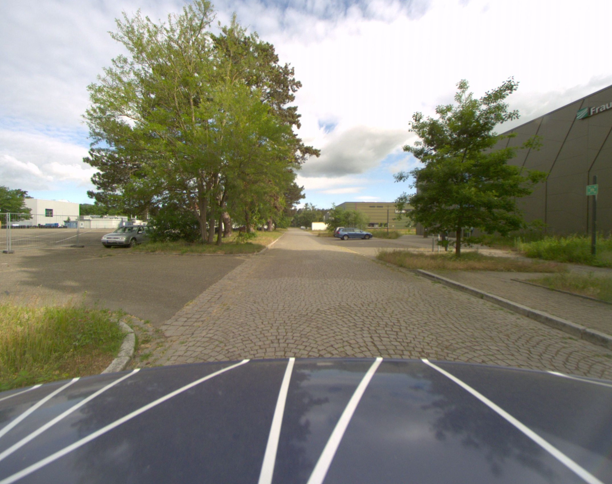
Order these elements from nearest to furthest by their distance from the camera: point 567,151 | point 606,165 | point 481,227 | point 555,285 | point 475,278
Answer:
point 555,285, point 475,278, point 481,227, point 606,165, point 567,151

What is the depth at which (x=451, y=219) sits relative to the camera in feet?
32.7

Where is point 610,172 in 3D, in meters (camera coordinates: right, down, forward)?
(18.40, -4.28, 16.53)

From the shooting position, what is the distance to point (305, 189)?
52102mm

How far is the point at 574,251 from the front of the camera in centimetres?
1223

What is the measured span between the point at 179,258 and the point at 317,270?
7.39 metres

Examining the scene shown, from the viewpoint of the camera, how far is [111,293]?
618 centimetres

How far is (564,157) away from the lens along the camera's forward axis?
19106 mm

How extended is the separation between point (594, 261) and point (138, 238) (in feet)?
76.1

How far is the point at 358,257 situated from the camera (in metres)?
15.1

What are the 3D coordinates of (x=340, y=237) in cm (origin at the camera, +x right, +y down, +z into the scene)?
(404, -62, 3166)

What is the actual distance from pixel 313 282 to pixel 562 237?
19621mm

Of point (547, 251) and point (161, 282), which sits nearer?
point (161, 282)

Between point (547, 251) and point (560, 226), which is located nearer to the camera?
point (547, 251)

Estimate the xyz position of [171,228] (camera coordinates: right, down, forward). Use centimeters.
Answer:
(-788, -82, 1466)

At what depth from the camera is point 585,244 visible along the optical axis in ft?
45.6

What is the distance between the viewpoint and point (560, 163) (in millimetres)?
19447

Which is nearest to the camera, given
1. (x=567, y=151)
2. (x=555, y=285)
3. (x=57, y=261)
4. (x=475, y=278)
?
(x=555, y=285)

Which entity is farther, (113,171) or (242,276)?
(113,171)

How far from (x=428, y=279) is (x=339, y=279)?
2.85 metres

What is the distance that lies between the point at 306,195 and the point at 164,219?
42346 mm

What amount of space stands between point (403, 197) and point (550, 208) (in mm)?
16461

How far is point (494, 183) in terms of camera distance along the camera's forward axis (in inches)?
380
